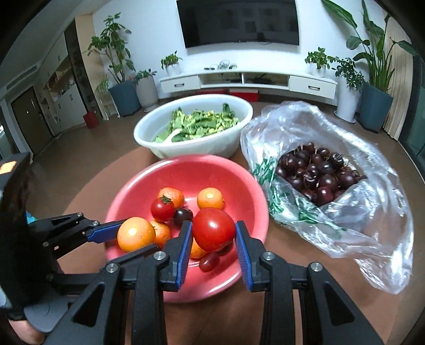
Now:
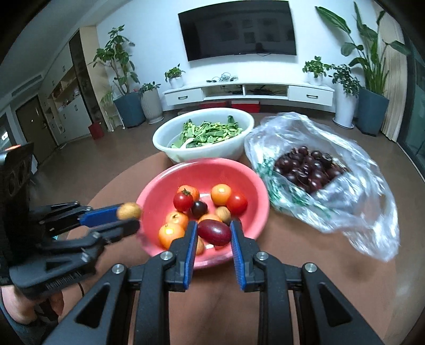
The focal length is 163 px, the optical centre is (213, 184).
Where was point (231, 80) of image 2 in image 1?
[230, 67]
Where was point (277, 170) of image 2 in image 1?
[280, 171]
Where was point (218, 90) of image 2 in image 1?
[216, 78]
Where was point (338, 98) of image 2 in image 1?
[341, 91]
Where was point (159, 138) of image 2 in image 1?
[142, 130]
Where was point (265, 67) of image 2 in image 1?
[265, 55]
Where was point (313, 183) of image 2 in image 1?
[323, 191]
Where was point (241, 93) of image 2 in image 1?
[240, 81]
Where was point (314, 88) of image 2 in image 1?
[316, 80]
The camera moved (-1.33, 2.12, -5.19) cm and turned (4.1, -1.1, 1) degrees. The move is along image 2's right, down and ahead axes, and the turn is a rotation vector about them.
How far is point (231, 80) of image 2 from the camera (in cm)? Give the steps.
Same point in image 1: (230, 67)
Lens distortion: too large to triangulate
Estimated depth ≈ 166.7 cm
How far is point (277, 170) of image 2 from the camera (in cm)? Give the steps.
Same point in image 1: (280, 171)
Lens distortion: too large to triangulate
Estimated depth ≈ 27.6 cm
